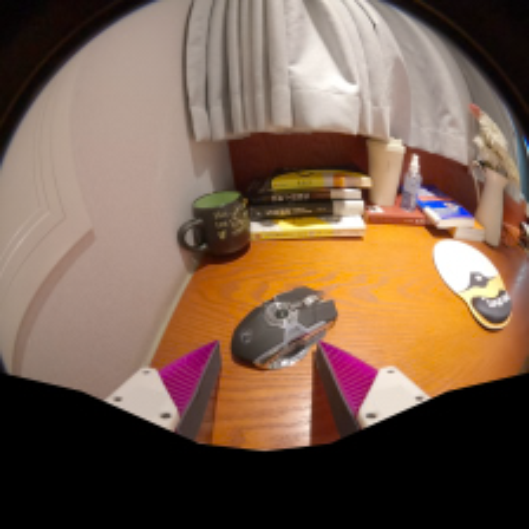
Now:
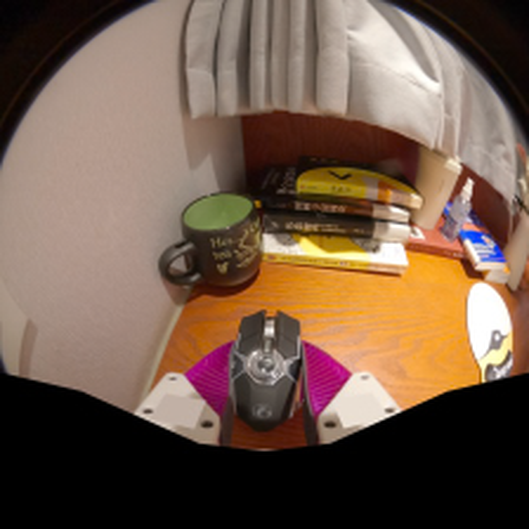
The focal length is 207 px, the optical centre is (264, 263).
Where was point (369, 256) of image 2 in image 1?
[332, 225]
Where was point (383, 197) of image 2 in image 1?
[338, 183]
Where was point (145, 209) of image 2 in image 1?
[170, 195]
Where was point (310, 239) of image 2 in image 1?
[286, 221]
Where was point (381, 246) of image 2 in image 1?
[342, 219]
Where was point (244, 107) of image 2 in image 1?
[229, 133]
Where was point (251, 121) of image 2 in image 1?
[236, 145]
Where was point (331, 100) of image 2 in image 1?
[281, 120]
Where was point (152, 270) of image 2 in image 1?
[172, 237]
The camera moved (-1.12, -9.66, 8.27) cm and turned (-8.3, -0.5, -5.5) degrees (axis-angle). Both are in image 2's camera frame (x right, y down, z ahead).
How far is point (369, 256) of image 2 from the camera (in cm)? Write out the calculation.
Same point in image 1: (332, 225)
Lens distortion: too large to triangulate
Estimated depth ≈ 25.8 cm
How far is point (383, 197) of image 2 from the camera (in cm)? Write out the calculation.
Same point in image 1: (338, 183)
Lens distortion: too large to triangulate
Estimated depth ≈ 25.8 cm
